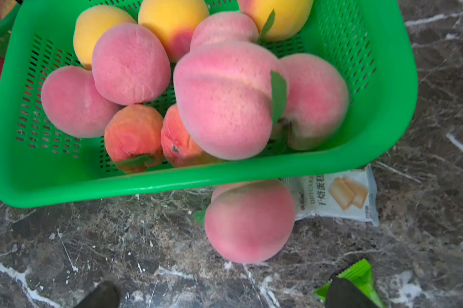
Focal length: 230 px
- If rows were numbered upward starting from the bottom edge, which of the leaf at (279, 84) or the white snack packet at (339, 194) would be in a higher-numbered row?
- the leaf
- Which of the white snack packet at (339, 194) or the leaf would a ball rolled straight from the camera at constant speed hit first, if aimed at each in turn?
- the leaf
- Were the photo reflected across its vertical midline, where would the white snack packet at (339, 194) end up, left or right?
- left
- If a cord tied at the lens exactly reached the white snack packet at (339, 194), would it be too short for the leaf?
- no
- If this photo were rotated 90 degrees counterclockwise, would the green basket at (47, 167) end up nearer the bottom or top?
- bottom
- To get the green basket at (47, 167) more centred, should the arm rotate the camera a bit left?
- yes
